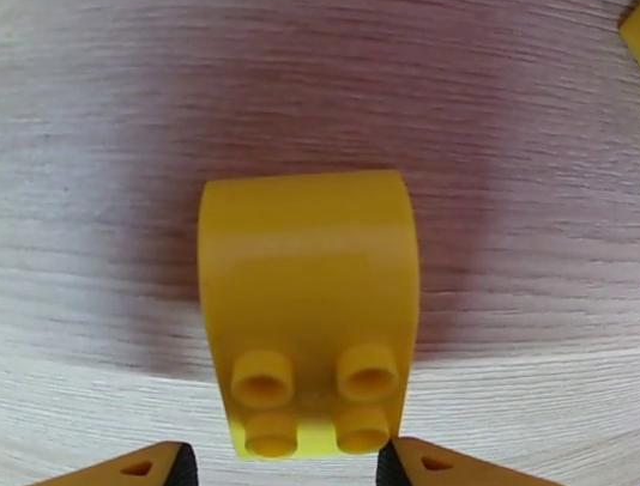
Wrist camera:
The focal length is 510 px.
Let me know the depth of point (577, 175). (in inches) Round it. Answer: 3 inches
Could you estimate how far point (6, 131) is from the camera (inches)? Round it. Answer: 3 inches
Say the depth of point (485, 366). (in inches) Round it. Answer: 4 inches
Distance, point (601, 251) to point (609, 156) (inches)? Round it. Answer: 1 inch
how far between point (229, 180) and point (189, 368)
(in inches) Round it. Answer: 2 inches
is point (609, 156) further away than 1 inch from cam Answer: yes
distance from camera to point (601, 251) (inches)? Round it. Answer: 4 inches
Point (189, 368) vs point (229, 180): how much deeper into the scene is the first (inches)? Round it. Answer: 1 inch
